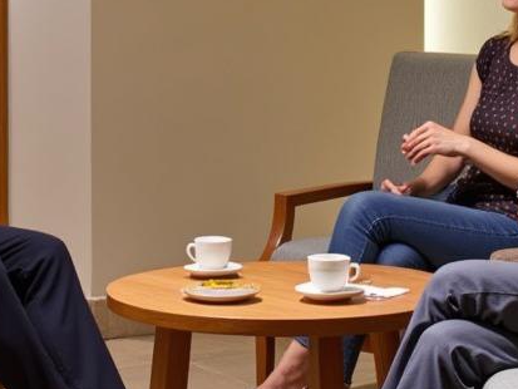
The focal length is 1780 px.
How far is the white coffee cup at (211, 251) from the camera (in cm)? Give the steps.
Edge pixels: (185, 250), (232, 250)
Actual size ~ 9.1 cm
Size in pixels = 232 - 185 = 47 px
Distance = focal length * actual size / size in pixels = 1780 * 9.1 / 47 = 344.6 cm
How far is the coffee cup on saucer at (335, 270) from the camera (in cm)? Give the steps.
Edge pixels: (307, 272), (357, 272)
Actual size ~ 9.2 cm
Size in pixels = 357 - 307 = 50 px
Distance = focal length * actual size / size in pixels = 1780 * 9.2 / 50 = 327.5 cm
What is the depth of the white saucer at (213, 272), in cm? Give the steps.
Edge pixels: (184, 272), (242, 269)
Actual size ~ 11.3 cm
Size in pixels = sqrt((242 - 184)**2 + (272 - 269)**2) = 58 px
Distance = focal length * actual size / size in pixels = 1780 * 11.3 / 58 = 346.8 cm
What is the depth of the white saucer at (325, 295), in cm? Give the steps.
Edge pixels: (295, 291), (363, 294)
Actual size ~ 12.6 cm
Size in pixels = sqrt((363 - 295)**2 + (294 - 291)**2) = 68 px
Distance = focal length * actual size / size in pixels = 1780 * 12.6 / 68 = 329.8 cm
